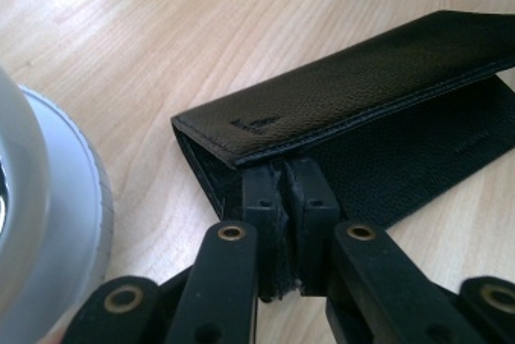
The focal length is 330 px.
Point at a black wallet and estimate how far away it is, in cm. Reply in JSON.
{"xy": [403, 92], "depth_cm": 11.5}
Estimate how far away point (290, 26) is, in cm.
21.9
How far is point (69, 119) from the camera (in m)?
0.164
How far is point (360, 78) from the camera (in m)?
0.144
